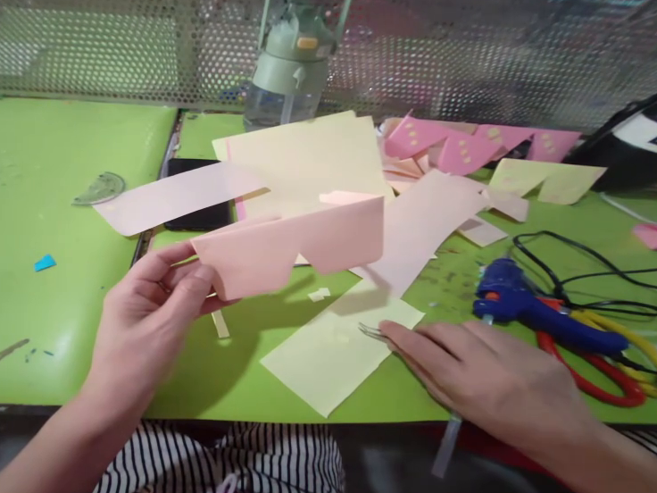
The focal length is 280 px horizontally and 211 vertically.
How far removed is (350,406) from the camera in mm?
230

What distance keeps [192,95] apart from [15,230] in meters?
0.409

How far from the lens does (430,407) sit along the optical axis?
0.260 metres

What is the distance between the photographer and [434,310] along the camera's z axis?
33.8 centimetres

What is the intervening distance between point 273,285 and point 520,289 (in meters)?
0.275

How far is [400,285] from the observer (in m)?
0.341

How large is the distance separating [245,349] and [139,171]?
32.4 cm

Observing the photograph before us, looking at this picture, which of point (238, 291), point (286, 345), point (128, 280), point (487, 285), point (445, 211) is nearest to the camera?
point (128, 280)

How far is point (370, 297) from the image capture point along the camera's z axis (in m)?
0.317

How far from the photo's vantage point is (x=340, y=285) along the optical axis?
315mm

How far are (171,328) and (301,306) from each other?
159 millimetres

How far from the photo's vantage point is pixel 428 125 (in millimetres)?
478

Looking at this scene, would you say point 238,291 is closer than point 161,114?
Yes

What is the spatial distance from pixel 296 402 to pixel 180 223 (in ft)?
0.849

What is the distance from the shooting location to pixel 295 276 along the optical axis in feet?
0.992

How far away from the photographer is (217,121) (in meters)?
0.475

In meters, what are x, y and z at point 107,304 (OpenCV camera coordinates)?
(-0.124, 0.044, 0.130)

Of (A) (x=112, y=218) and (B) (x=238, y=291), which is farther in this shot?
(A) (x=112, y=218)

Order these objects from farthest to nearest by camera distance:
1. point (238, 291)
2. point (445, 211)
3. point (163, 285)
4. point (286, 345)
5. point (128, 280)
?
point (445, 211) → point (286, 345) → point (238, 291) → point (163, 285) → point (128, 280)

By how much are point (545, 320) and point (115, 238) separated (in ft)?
1.455

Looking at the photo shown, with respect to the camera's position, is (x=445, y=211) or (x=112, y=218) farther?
(x=445, y=211)

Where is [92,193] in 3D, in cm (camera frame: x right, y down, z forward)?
(-27.3, -8.9, 27.6)

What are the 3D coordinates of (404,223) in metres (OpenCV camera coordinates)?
(0.082, -0.034, 0.401)
